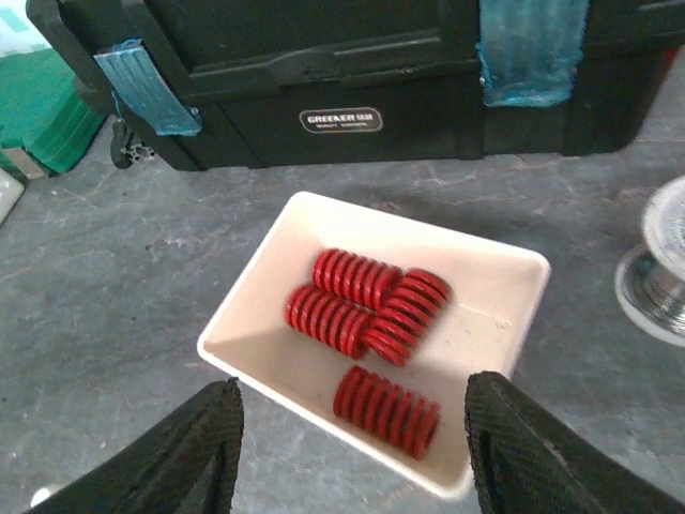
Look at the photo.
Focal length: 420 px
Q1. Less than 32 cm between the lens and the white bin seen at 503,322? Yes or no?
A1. yes

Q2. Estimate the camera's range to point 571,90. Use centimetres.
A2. 22.5

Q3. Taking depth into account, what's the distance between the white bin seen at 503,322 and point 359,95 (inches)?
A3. 6.6

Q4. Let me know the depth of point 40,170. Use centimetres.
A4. 46.2

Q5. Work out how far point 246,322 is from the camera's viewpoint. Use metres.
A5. 0.236

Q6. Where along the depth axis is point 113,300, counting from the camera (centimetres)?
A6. 34.9

